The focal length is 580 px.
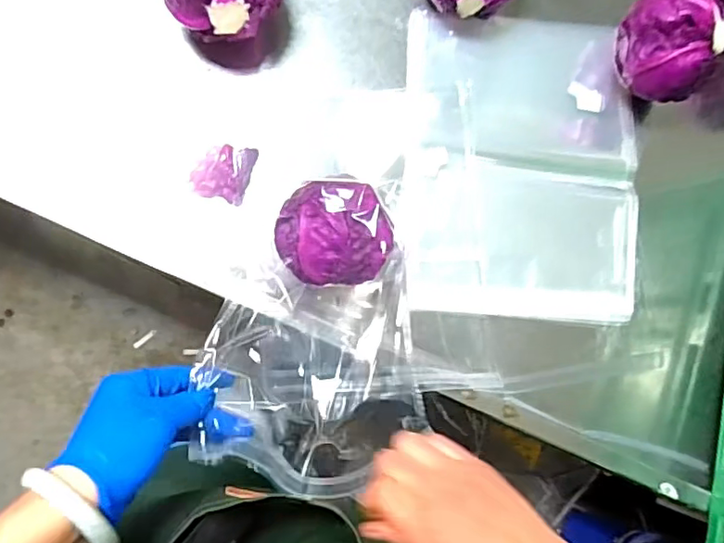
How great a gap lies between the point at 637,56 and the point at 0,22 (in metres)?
0.667

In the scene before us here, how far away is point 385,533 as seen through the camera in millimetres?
364

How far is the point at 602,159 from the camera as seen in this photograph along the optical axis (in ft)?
2.214

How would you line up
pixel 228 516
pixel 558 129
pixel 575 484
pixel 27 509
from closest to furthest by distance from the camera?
pixel 27 509 → pixel 228 516 → pixel 558 129 → pixel 575 484

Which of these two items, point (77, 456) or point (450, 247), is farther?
point (450, 247)

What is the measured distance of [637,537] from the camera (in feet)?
3.698

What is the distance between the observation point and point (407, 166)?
0.632 metres

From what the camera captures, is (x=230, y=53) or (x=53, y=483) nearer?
(x=53, y=483)

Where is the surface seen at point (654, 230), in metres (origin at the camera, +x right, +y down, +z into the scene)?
(0.409, -0.057, 0.841)

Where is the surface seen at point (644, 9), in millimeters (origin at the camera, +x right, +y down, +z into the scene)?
(285, -265, 610)

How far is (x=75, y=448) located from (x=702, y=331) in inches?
26.73

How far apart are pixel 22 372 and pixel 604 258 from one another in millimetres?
1093

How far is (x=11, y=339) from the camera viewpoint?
1.264m

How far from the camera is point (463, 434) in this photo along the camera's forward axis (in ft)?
4.517

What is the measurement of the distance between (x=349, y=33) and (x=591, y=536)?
1.264 meters

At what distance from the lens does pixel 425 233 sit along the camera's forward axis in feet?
2.104

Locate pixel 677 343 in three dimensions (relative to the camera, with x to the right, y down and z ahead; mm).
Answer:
(389, 90, 739)

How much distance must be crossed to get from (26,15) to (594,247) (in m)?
0.663

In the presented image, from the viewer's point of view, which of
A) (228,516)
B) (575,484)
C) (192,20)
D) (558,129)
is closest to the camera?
(228,516)

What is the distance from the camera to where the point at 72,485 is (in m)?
0.328

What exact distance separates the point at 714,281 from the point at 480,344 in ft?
1.029

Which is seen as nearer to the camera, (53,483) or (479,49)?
(53,483)

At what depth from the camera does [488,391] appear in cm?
59.5
